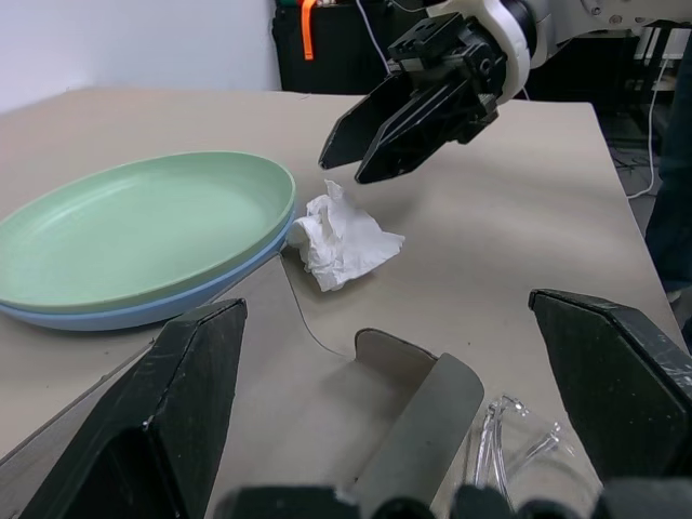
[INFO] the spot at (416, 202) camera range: 13.7 in
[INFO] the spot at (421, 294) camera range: 10.2 in
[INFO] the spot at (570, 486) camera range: 6.4 in
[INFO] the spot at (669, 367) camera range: 2.5 in
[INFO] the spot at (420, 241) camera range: 12.0 in
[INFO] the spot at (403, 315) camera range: 9.7 in
